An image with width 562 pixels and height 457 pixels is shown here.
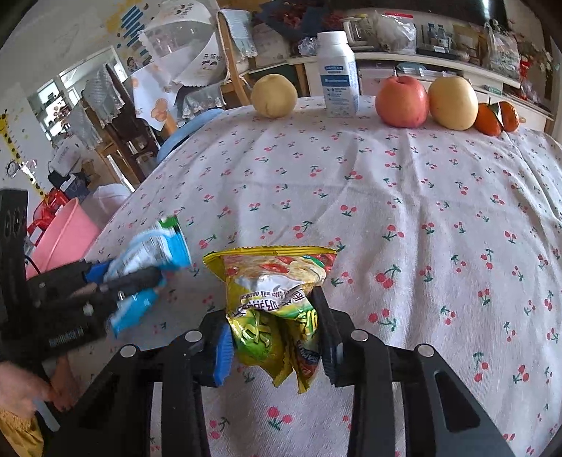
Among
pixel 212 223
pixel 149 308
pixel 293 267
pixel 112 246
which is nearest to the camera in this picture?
pixel 293 267

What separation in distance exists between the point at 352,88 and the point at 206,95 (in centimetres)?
129.1

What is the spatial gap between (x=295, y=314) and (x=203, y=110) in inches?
66.72

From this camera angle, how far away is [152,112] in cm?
105.7

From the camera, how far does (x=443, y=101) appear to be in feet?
0.661

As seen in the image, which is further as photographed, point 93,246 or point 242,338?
point 93,246

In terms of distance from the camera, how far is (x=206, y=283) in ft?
0.535

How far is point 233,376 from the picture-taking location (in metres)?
0.111

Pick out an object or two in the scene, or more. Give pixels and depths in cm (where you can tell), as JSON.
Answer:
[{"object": "yellow pear", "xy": [274, 94], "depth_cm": 31.4}, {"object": "wrapper", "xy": [154, 250], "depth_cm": 14.7}, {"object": "white bottle", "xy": [337, 73], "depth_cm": 24.7}, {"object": "red apple", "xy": [402, 101], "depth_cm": 21.2}, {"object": "pink bin", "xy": [66, 235]}]

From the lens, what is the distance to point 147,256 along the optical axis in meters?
0.146

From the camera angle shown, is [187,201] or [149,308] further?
[187,201]

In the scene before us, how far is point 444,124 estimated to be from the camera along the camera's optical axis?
224 millimetres

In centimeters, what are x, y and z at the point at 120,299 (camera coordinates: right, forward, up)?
(-11.2, 12.3, -4.8)

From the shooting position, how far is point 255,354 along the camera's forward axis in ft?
0.280

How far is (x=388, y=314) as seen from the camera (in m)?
0.114

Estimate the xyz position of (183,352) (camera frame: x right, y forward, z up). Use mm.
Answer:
(-34, 65, -43)

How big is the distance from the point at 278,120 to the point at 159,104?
45.68 inches

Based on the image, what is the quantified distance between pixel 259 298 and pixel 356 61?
1.392 meters
